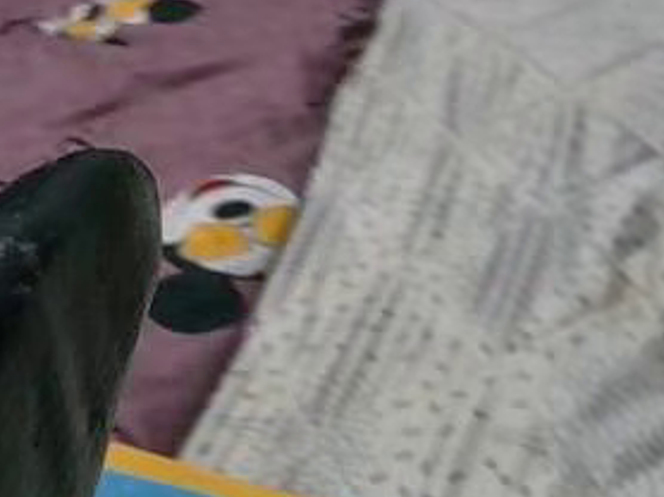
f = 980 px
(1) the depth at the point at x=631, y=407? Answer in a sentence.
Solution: It's roughly 0.475 m from the lens.
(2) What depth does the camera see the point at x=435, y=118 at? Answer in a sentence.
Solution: It's about 0.678 m away.
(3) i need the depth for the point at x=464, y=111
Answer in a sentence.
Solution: It's roughly 0.679 m from the lens.
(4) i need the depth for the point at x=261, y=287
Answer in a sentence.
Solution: I'd say 0.577 m.
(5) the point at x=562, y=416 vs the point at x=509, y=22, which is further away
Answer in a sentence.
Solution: The point at x=509, y=22 is the more distant one.
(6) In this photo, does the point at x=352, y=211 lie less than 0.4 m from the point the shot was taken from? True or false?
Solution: false
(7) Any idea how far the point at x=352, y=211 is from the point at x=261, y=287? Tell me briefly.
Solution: Somewhere around 0.083 m.
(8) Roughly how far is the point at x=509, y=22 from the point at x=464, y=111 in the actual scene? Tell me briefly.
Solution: Estimated: 0.123 m.
